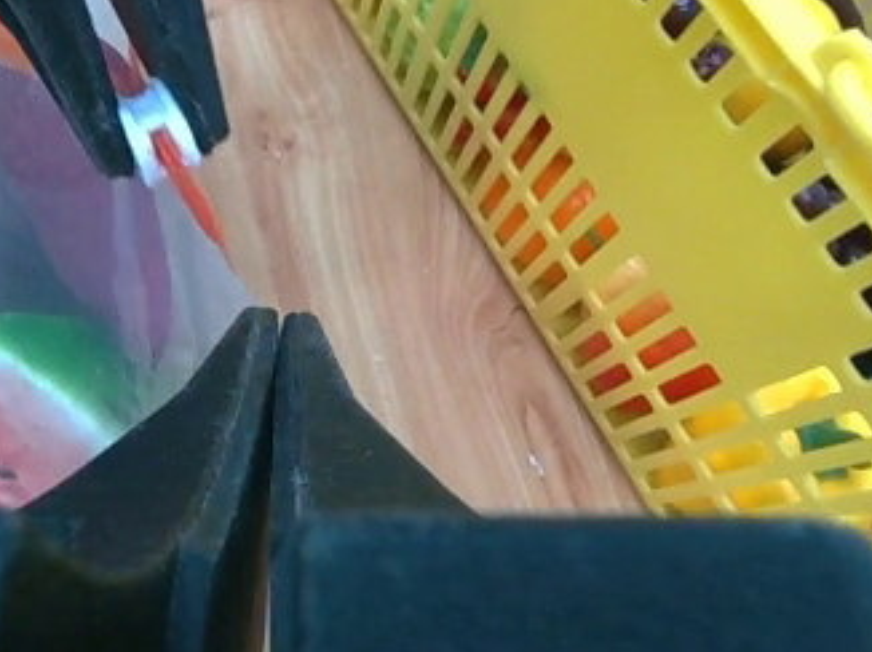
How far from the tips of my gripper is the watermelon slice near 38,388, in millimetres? 104 mm from the fingertips.
